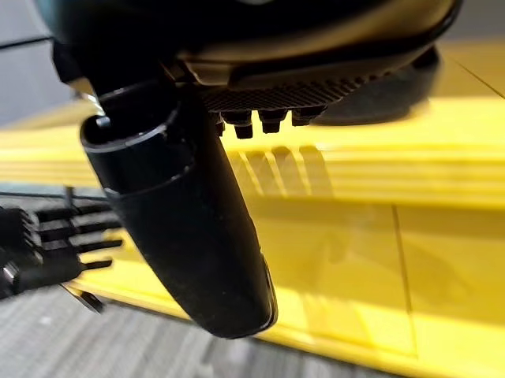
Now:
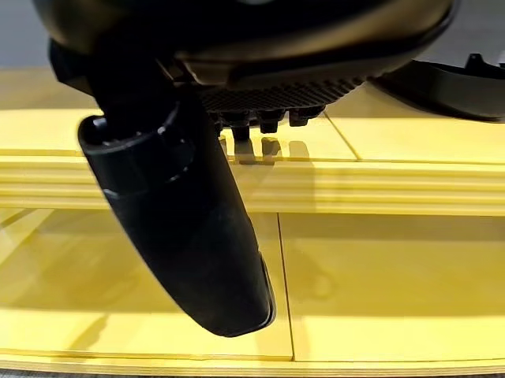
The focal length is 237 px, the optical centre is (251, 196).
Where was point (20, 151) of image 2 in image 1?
hidden
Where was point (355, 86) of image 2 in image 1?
on the gripper
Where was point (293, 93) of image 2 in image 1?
on the gripper
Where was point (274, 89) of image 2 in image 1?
on the gripper
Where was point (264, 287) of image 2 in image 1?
on the gripper
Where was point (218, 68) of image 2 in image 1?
on the gripper
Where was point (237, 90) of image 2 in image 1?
on the gripper
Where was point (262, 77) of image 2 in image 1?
on the gripper
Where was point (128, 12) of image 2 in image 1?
on the gripper
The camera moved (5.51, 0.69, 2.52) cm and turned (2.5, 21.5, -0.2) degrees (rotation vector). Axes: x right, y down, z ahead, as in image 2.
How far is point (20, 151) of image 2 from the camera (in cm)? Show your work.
Same point in image 1: hidden, so can't triangulate
Estimated depth ≈ 15.1 cm
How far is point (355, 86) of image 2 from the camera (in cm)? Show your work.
Same point in image 1: it moves with the camera, so can't triangulate
Estimated depth ≈ 6.2 cm
